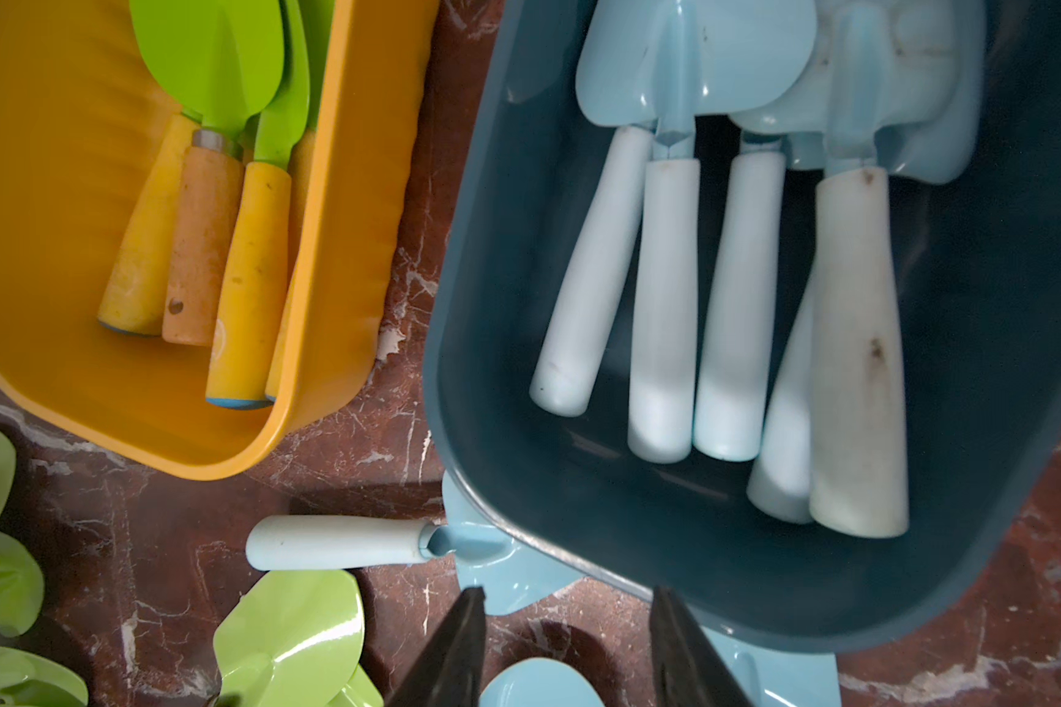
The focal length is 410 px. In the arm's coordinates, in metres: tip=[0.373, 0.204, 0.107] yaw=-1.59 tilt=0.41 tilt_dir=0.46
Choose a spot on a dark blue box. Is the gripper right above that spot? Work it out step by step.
Dark blue box: pixel (1040, 318)
Spot straight below the gripper: (603, 487)
Error right in the image ≈ 0.117 m
Error up in the image ≈ 0.062 m
Image right, in the arm's axes = (cos(yaw), sin(yaw)) = (cos(-1.59), sin(-1.59)) = (-0.019, -1.000)
Image up, in the arm's axes = (-sin(yaw), cos(yaw)) = (1.000, -0.019)
Move = error right * image right + error up * image up = 0.117 * (-0.019, -1.000) + 0.062 * (1.000, -0.019) = (0.060, -0.118) m
New position = tip + move = (0.373, 0.204) + (0.060, -0.118) = (0.433, 0.086) m
Length of the move = sqrt(0.060^2 + (-0.118)^2) = 0.132 m
Lined up (within 0.02 m)? 0.132 >= 0.02, so no
